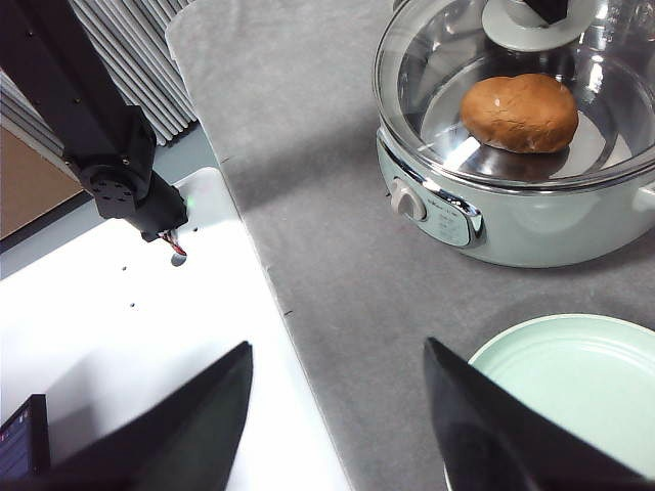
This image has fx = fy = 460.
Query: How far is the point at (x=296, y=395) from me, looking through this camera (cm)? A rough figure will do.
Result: 41cm
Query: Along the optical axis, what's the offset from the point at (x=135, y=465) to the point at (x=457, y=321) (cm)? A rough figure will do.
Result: 33cm
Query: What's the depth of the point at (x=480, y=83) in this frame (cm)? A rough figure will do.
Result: 39cm
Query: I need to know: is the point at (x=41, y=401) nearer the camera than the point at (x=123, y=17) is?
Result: yes
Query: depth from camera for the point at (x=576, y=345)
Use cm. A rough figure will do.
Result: 36cm
